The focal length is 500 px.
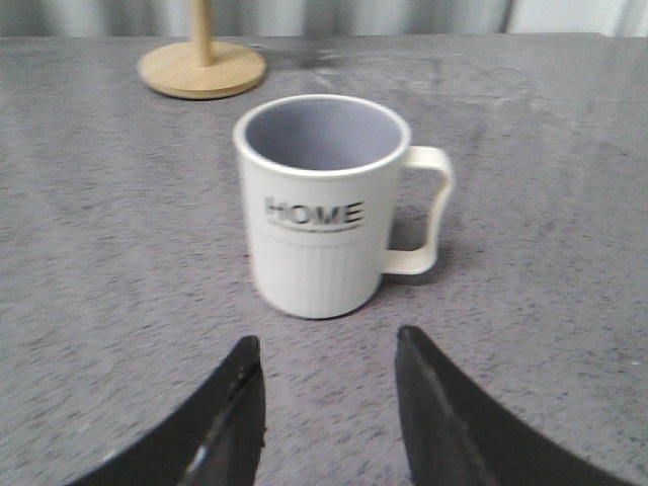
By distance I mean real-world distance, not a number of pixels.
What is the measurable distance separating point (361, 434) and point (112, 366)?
127mm

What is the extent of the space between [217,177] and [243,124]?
143 millimetres

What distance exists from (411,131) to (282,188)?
0.859ft

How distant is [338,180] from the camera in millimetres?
216

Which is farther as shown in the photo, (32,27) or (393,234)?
(32,27)

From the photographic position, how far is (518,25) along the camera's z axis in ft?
2.19

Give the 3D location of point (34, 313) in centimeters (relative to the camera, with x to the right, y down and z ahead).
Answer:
(-15.6, 4.5, 27.5)

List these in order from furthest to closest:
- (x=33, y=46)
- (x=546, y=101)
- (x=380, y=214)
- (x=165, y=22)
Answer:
(x=165, y=22) → (x=33, y=46) → (x=546, y=101) → (x=380, y=214)

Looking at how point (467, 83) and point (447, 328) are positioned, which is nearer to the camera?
point (447, 328)

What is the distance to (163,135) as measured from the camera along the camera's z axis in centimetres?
43.3

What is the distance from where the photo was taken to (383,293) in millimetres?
295

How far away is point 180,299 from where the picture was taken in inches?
11.27

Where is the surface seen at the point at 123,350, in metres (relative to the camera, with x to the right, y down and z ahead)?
(-0.102, 0.061, 0.257)

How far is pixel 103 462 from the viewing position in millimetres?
213

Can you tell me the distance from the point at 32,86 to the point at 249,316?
0.38 meters

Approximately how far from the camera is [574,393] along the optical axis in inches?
9.71

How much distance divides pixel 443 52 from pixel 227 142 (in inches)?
12.84

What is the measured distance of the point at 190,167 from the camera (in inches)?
15.57

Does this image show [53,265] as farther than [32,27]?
No

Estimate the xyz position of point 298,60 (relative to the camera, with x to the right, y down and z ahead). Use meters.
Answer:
(-0.026, -0.198, 0.579)

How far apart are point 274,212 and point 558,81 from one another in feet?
1.48

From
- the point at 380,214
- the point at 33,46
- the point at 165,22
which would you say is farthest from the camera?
the point at 165,22

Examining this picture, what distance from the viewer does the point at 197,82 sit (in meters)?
0.49
